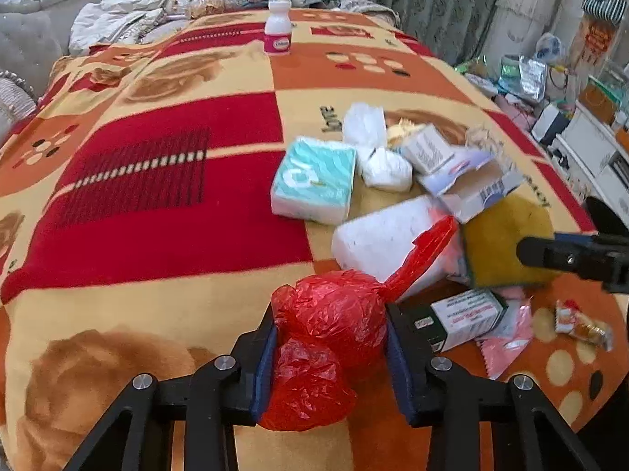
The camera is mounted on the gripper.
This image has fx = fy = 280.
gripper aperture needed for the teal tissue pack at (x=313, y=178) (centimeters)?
6.0 cm.
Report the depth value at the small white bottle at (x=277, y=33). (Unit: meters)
0.417 m.
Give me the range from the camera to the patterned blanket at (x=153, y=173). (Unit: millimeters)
236 mm.
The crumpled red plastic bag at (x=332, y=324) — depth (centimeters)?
10.3 cm.
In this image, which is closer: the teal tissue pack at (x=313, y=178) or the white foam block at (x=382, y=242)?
The white foam block.
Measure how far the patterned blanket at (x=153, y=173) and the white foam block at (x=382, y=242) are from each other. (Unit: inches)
9.0 in.
